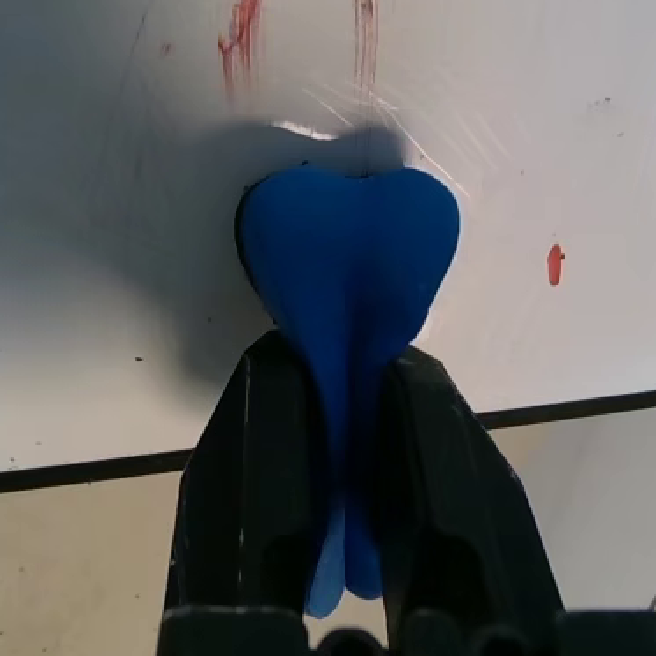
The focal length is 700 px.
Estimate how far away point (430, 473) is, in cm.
8.7
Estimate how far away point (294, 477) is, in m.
0.09
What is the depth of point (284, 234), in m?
0.11
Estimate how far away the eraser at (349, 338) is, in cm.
11.5
